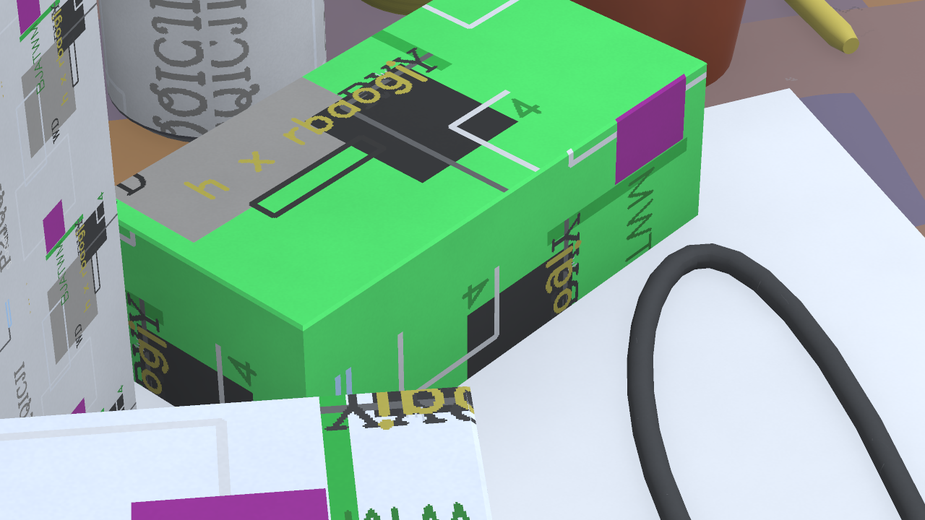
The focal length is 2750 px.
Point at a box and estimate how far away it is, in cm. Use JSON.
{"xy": [409, 205], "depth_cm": 68.7}
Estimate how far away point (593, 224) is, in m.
0.729
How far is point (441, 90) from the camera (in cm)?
72.9
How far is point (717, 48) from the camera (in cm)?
82.1
